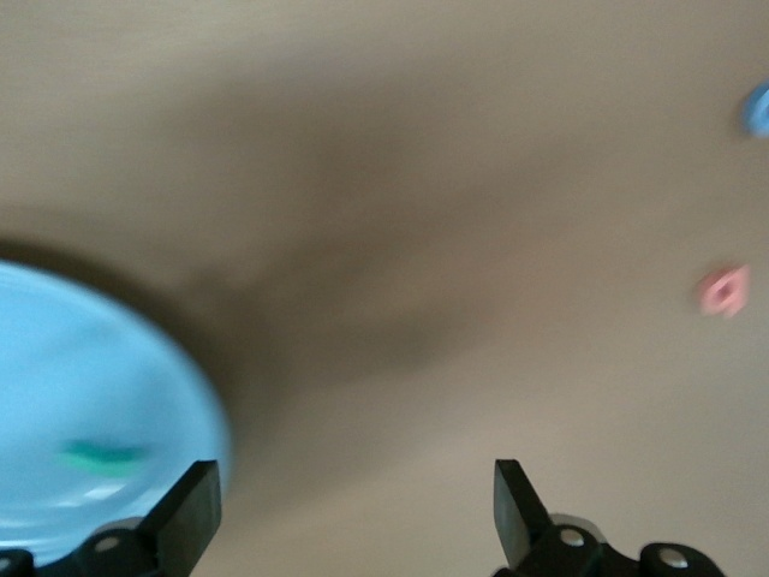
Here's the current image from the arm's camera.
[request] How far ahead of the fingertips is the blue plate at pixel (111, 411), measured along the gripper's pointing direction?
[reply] 5.6 cm
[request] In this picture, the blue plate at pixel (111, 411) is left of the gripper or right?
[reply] Left
